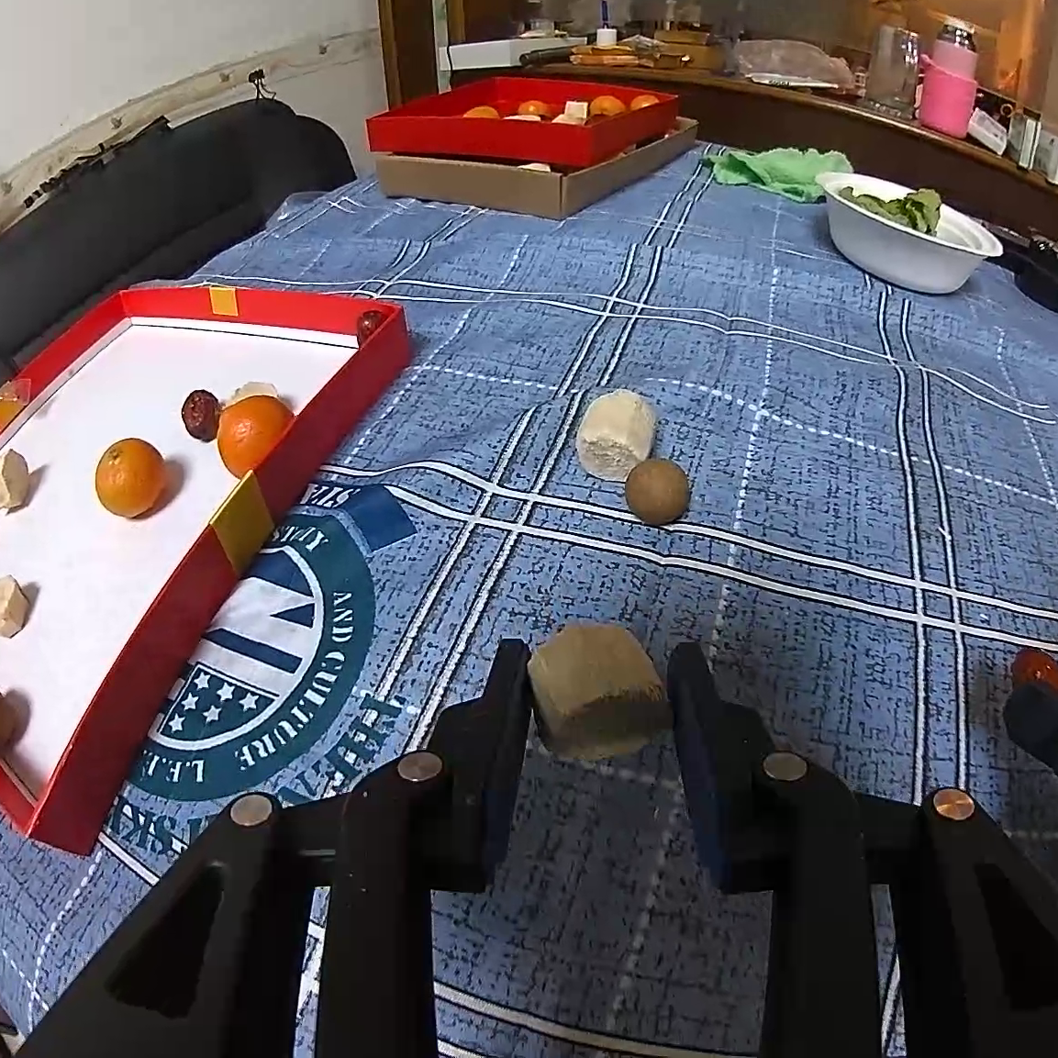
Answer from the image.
depth to the red tray seen at (x=428, y=124) (cm) = 38.5
depth to the small brown round fruit seen at (x=658, y=492) (cm) = 17.7
dist the small brown round fruit seen at (x=658, y=492) to the dark brown round fruit seen at (x=199, y=409) (cm) = 19.9
the small brown round fruit seen at (x=658, y=492) est. width (cm) = 2.1
